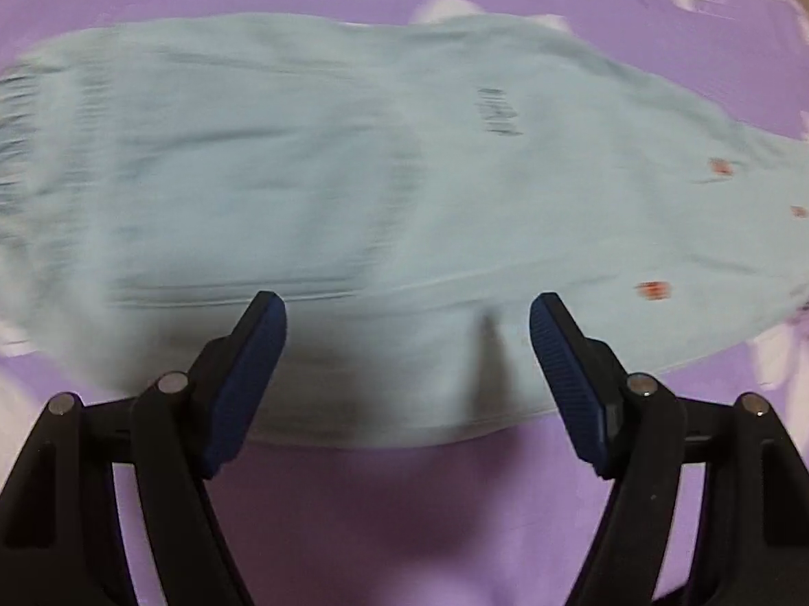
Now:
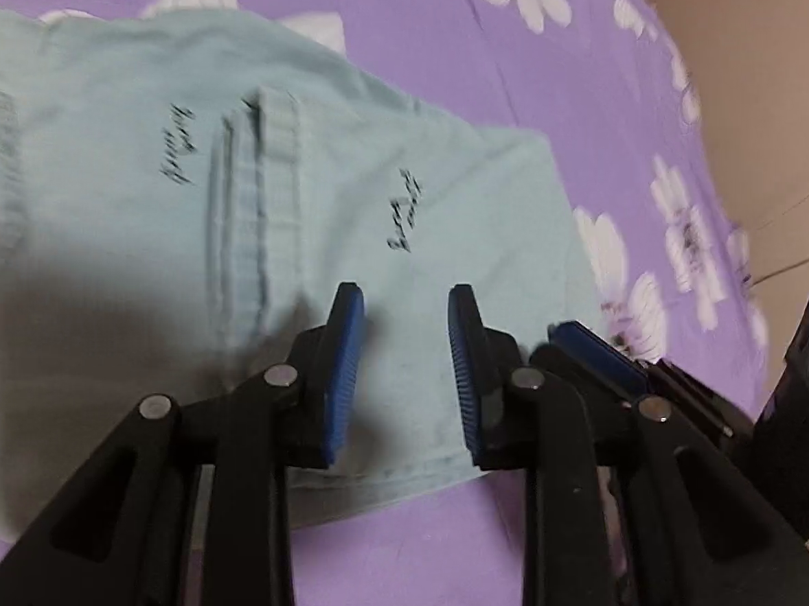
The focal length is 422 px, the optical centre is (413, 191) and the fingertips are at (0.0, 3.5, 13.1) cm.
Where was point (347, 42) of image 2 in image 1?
[574, 34]
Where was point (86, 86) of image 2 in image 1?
[412, 74]
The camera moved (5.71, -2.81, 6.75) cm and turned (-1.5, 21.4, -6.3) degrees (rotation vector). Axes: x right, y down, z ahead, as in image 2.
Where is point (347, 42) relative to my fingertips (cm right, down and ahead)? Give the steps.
Same point in image 1: (574, 34)
Lens distortion: too large to triangulate
Estimated depth ≈ 24.3 cm
Right of the camera ≈ -4.0 cm
Down from the camera ≈ -9.0 cm
Offset = (right, down, depth) - fingertips = (-4.0, -9.0, 24.3) - (0.0, 3.5, 13.1) = (-4.0, -12.5, 11.2) cm
Between the fingers? no
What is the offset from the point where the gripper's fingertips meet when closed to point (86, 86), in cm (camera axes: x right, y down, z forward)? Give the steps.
Same point in image 1: (412, 74)
Lens distortion: too large to triangulate
Estimated depth ≈ 12.4 cm
Right of the camera ≈ -12.8 cm
Down from the camera ≈ -4.1 cm
Offset = (right, down, depth) - fingertips = (-12.8, -4.1, 12.4) - (0.0, 3.5, 13.1) = (-12.8, -7.6, -0.7) cm
Between the fingers? no
